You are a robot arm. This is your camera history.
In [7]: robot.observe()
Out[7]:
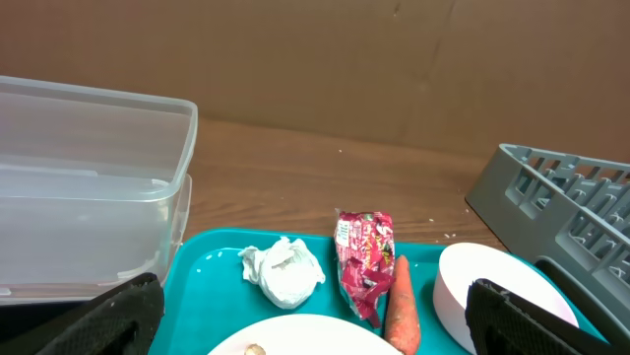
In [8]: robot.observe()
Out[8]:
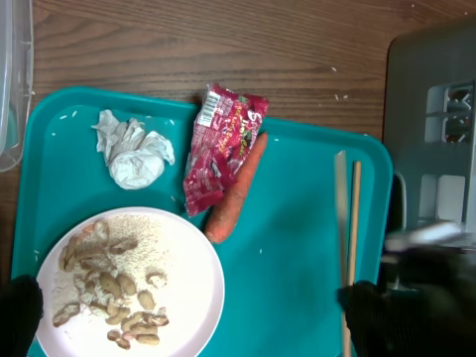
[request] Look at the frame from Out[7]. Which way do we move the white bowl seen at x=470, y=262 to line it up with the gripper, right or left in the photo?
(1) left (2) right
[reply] 1
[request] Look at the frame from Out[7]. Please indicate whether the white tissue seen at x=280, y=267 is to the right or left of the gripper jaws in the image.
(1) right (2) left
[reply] 2
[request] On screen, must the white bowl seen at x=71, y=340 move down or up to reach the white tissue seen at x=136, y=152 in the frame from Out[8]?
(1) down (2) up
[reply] 2
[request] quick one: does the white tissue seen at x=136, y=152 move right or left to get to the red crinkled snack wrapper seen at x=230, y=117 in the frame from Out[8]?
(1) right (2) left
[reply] 1
